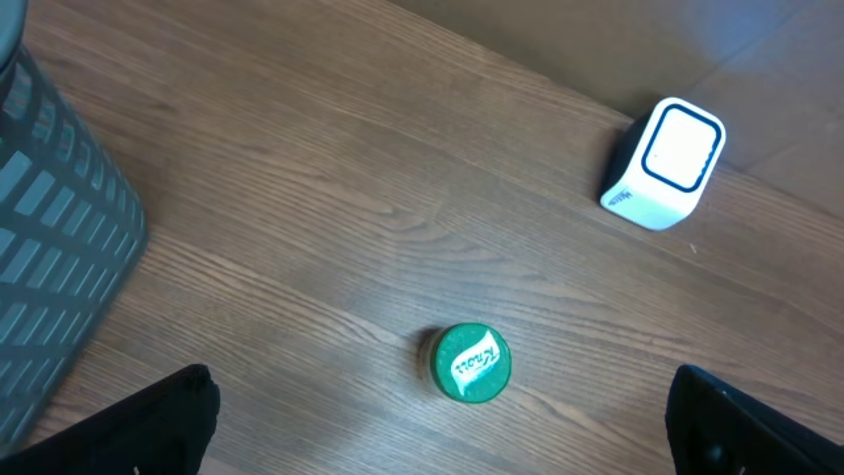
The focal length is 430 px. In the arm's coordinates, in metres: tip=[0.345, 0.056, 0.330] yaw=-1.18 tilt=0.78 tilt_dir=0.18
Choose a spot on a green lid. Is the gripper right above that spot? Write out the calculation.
Green lid: pixel (470, 351)
Going straight down, the gripper lands at: (348, 374)
Error right in the image ≈ 0.094 m
Error up in the image ≈ 0.021 m
Image right, in the arm's axes = (cos(yaw), sin(yaw)) = (cos(-1.18), sin(-1.18)) = (0.381, -0.925)
Image up, in the arm's axes = (-sin(yaw), cos(yaw)) = (0.925, 0.381)
Move = error right * image right + error up * image up = 0.094 * (0.381, -0.925) + 0.021 * (0.925, 0.381) = (0.055, -0.079) m
New position = tip + move = (0.345, 0.056) + (0.055, -0.079) = (0.400, -0.023) m
Length of the move = sqrt(0.055^2 + (-0.079)^2) = 0.096 m
Lined up (within 0.02 m)? 0.096 >= 0.02, so no
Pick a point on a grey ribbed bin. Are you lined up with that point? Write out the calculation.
Grey ribbed bin: pixel (71, 213)
Going straight down, the gripper lands at: (348, 374)
Error right in the image ≈ -0.183 m
Error up in the image ≈ 0.095 m
Image right, in the arm's axes = (cos(yaw), sin(yaw)) = (cos(-1.18), sin(-1.18)) = (0.381, -0.925)
Image up, in the arm's axes = (-sin(yaw), cos(yaw)) = (0.925, 0.381)
Move = error right * image right + error up * image up = -0.183 * (0.381, -0.925) + 0.095 * (0.925, 0.381) = (0.018, 0.205) m
New position = tip + move = (0.345, 0.056) + (0.018, 0.205) = (0.363, 0.261) m
Length of the move = sqrt(0.018^2 + 0.205^2) = 0.206 m
Lined up (within 0.02 m)? 0.206 >= 0.02, so no
